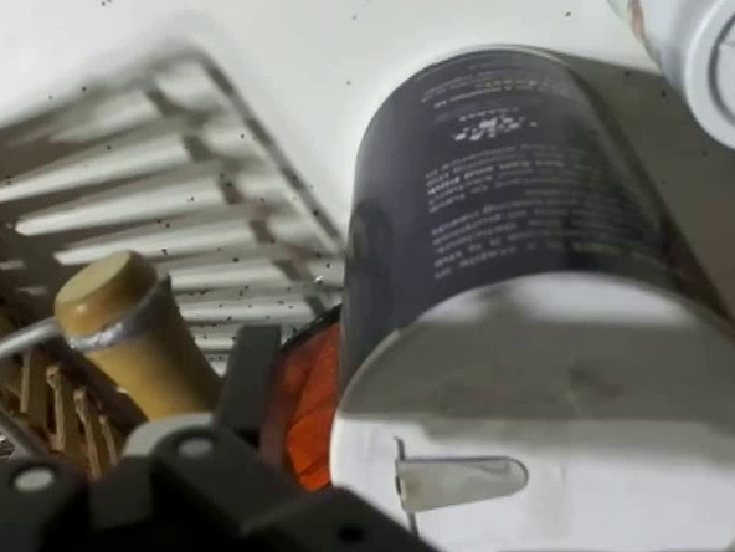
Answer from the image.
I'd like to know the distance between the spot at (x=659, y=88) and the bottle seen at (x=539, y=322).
around 14.5 centimeters
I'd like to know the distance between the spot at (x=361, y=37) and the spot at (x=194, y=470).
around 18.4 centimeters
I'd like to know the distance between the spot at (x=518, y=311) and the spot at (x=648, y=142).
around 14.8 centimeters
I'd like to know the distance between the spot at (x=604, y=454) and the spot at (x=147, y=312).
around 8.8 centimeters
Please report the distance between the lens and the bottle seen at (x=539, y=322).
around 15.7 centimeters
